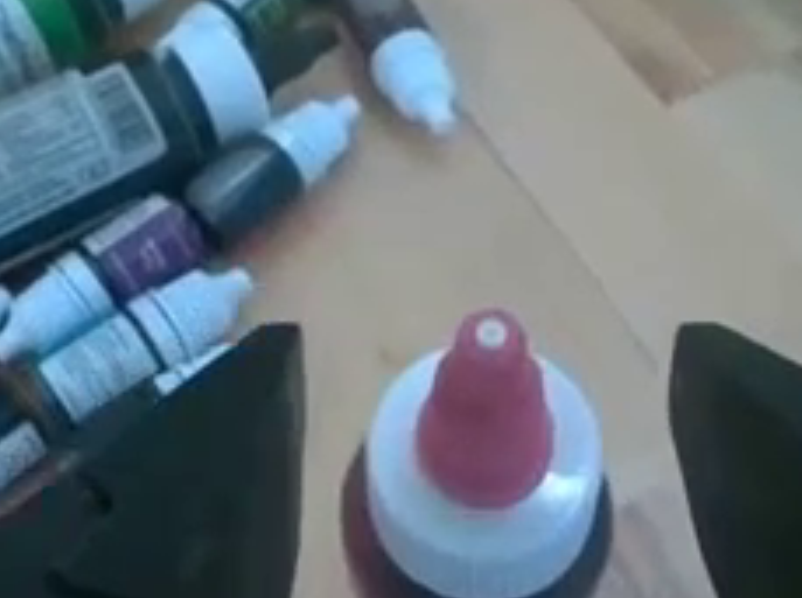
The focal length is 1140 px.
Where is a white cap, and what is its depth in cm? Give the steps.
Position in the image: (415, 78)
Edge pixels: (387, 39), (453, 121)
Size in pixels = sqrt((453 - 387)^2 + (121 - 39)^2) = 105 px
Physical size: about 2.6 cm
Distance = focal length * physical size / size in pixels = 1140 * 2.6 / 105 = 28.2 cm
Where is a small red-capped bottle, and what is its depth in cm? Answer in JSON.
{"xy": [474, 494], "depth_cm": 12.9}
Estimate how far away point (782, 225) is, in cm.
26.0
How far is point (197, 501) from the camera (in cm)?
7.0
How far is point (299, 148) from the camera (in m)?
0.26
